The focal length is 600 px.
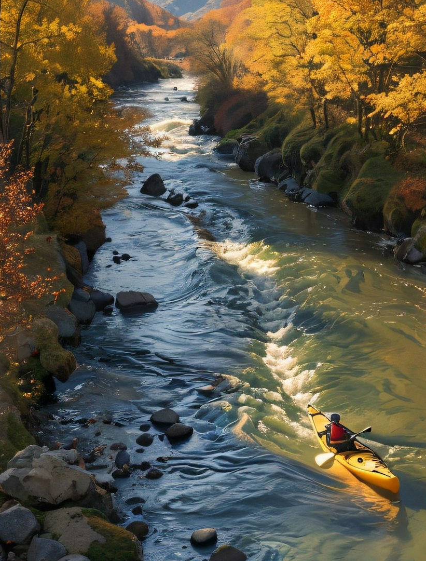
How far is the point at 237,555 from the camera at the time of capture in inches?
335

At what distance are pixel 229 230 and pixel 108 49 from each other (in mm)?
8699

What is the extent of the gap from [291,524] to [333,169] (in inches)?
835

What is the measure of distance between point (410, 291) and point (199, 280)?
6.79m

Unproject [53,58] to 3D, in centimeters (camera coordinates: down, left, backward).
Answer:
(-823, 593, -2251)

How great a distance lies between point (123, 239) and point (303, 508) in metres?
17.4

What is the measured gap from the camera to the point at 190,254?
2293 centimetres

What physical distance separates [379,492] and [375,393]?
3.38 m

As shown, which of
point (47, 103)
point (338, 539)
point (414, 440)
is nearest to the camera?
point (338, 539)

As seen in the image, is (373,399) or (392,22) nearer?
(373,399)

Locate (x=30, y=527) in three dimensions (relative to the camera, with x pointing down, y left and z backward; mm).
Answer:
(3328, 2461, -8279)

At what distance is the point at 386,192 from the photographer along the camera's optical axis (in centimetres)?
2363

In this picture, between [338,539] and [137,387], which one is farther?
[137,387]

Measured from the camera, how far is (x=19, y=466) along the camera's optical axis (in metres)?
9.07

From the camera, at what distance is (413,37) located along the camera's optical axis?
20.2 metres

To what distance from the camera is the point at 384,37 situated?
2364 cm

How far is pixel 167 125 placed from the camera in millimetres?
49231

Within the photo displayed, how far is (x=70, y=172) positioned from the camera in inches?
813

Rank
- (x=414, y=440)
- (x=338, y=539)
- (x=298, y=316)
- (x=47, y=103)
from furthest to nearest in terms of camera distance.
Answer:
(x=47, y=103) > (x=298, y=316) > (x=414, y=440) > (x=338, y=539)

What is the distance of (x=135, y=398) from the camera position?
13.5 meters

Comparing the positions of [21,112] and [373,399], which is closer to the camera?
[373,399]

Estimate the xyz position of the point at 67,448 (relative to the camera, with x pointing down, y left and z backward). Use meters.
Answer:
(3.10, 2.69, -11.32)

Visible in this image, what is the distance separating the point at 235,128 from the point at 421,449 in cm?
3627
